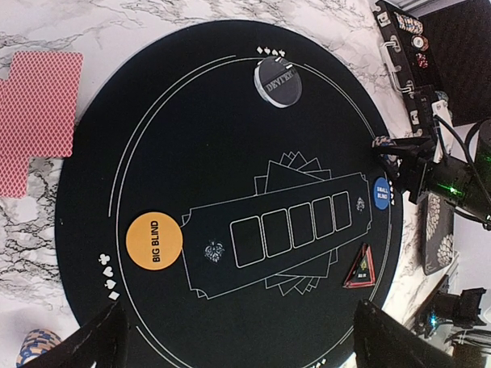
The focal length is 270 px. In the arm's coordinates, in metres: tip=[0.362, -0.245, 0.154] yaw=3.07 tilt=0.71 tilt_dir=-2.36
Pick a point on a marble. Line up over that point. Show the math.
Marble: at (106, 20)
Going straight down, the gripper lands at: (157, 256)
Error right in the image ≈ -0.061 m
Error up in the image ≈ 0.215 m
Image right, in the arm's axes = (cos(yaw), sin(yaw)) = (cos(3.07), sin(3.07)) = (-0.997, 0.072)
Image up, in the arm's axes = (-sin(yaw), cos(yaw)) = (-0.072, -0.997)
Move = error right × image right + error up × image up = -0.061 × (-0.997, 0.072) + 0.215 × (-0.072, -0.997) = (0.045, -0.219) m
Goal = tip + move = (0.362, -0.245) + (0.045, -0.219) = (0.407, -0.464) m
Length of the move = √(0.045² + (-0.219)²) = 0.224 m
Lined up before the move (within 0.02 m)? 0.224 ≥ 0.02, so no
